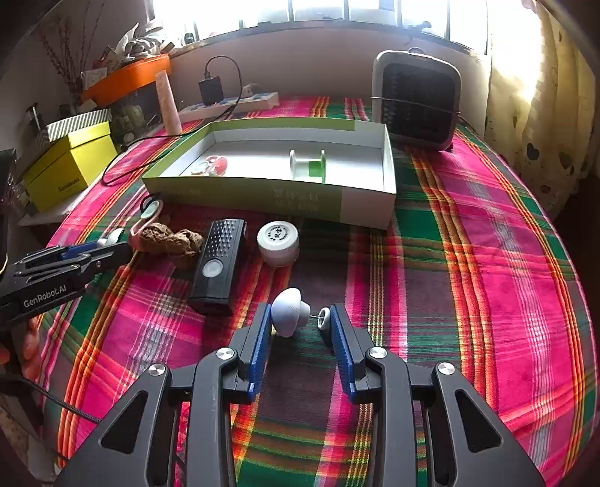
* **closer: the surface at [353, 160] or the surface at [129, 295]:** surface at [129, 295]
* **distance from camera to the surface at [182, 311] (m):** 0.136
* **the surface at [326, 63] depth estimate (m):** 0.434
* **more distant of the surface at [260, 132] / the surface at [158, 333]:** surface at [260, 132]
